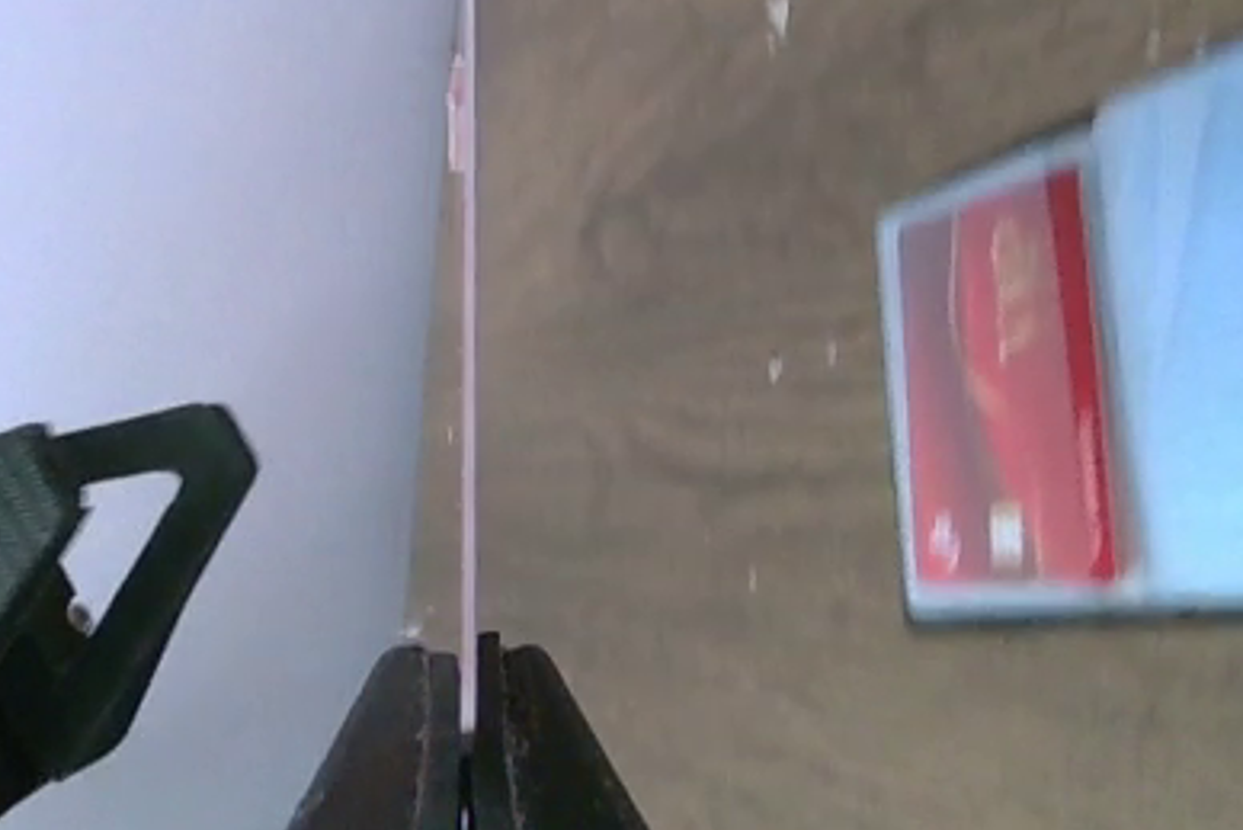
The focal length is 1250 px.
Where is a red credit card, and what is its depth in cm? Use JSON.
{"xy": [1001, 322], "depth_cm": 27.0}
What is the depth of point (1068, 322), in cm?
25.3
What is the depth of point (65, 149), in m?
0.73
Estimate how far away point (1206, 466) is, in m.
0.22
